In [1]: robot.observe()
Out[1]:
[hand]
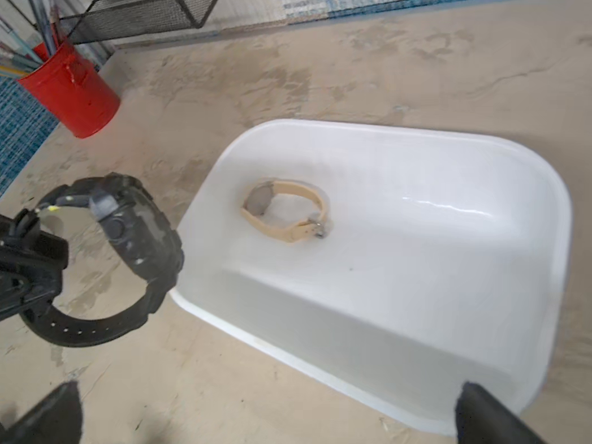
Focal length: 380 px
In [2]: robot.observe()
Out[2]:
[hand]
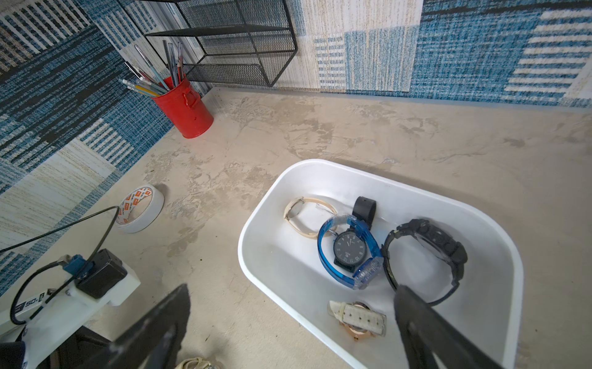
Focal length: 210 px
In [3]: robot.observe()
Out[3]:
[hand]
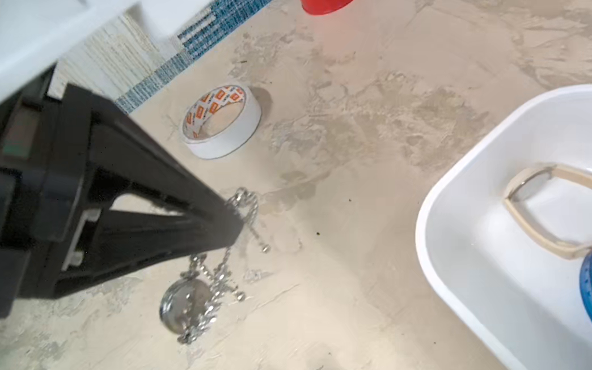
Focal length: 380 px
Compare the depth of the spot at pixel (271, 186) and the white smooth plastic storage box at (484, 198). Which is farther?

The spot at pixel (271, 186)

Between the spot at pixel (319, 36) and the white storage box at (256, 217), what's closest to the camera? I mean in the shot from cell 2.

The white storage box at (256, 217)

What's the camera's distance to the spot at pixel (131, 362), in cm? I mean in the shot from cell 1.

About 33.7 centimetres

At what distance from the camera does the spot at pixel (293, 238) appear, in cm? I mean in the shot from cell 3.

About 33.6 centimetres

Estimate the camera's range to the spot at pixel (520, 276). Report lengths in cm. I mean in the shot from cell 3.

About 23.4 centimetres

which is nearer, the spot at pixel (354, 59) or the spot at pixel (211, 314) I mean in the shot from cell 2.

The spot at pixel (211, 314)

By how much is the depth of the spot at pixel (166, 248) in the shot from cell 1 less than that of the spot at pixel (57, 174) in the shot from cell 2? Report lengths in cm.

31.9 centimetres

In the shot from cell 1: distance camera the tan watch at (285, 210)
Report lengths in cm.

About 35.5 centimetres

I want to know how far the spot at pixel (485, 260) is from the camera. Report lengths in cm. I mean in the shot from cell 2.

About 19.4 centimetres

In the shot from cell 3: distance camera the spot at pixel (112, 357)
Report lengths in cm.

About 34.8 centimetres

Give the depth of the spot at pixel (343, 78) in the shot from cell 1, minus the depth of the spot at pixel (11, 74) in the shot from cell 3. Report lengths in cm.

31.1 centimetres

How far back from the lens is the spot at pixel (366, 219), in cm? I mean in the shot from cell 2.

About 26.1 centimetres

